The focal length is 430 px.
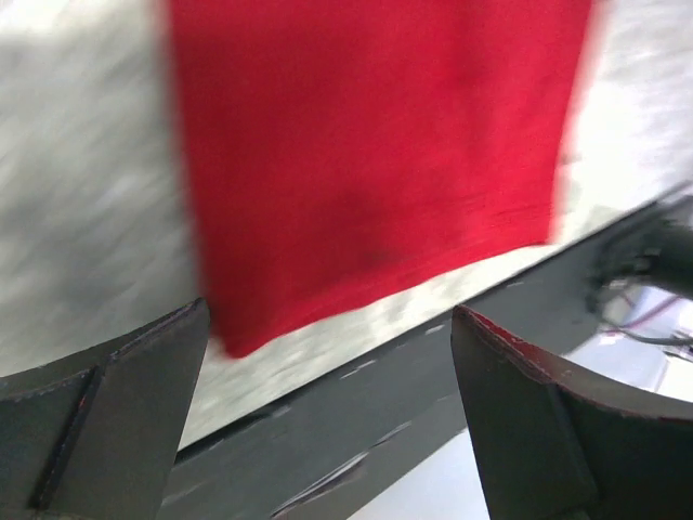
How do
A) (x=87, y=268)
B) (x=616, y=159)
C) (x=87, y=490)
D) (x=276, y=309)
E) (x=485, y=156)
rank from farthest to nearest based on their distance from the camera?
(x=616, y=159) → (x=485, y=156) → (x=276, y=309) → (x=87, y=268) → (x=87, y=490)

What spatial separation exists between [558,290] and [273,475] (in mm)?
257

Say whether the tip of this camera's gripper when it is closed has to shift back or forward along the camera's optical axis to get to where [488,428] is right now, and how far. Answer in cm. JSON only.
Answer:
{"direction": "back", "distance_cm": 4.2}

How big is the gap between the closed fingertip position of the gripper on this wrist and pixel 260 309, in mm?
36

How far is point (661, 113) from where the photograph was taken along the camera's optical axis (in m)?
0.33

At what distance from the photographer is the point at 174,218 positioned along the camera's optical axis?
0.14 meters

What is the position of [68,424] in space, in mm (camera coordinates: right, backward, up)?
(-49, -75, -29)

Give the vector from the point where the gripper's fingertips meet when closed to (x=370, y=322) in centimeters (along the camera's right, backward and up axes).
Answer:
(1.9, -7.3, -1.3)

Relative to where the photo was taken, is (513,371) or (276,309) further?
(276,309)

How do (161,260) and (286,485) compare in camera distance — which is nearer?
(161,260)

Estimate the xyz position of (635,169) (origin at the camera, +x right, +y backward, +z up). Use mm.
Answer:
(238, -344, 76)

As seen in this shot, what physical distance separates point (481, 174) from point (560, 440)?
17.2 cm

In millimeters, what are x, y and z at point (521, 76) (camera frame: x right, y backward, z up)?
(90, -214, 95)

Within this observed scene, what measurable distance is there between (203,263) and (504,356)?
0.348ft

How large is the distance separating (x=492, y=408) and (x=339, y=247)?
0.10m

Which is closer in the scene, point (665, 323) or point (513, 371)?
point (513, 371)

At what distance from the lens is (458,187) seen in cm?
21.3

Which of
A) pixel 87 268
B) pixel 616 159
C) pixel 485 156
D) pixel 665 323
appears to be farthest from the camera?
pixel 665 323

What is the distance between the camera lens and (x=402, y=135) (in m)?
0.18

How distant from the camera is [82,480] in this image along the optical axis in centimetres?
7.9

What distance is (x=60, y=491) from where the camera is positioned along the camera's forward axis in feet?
0.24

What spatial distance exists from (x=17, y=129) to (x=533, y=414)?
14.0 centimetres

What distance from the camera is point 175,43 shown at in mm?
122

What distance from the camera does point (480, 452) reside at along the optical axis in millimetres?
114

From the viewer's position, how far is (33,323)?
0.419ft

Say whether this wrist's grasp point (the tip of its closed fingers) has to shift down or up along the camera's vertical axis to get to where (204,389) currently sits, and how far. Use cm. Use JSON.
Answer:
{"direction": "down", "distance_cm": 3.5}

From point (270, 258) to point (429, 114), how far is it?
9.4 centimetres
